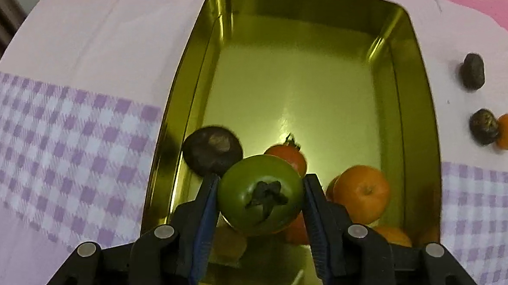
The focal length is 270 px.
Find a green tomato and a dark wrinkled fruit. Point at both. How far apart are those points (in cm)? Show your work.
Green tomato: at (262, 190), depth ≈ 9.7 cm
Dark wrinkled fruit: at (473, 66), depth ≈ 20.9 cm
Difference in the image plane ≈ 23.2 cm
Depth difference = 20.9 - 9.7 = 11.2 cm
Straight-line distance = √(difference in the image plane² + depth difference²) = √(23.2² + 11.2²) = 25.8 cm
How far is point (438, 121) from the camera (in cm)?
20.8
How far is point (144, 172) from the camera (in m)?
0.181
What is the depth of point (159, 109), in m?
0.202
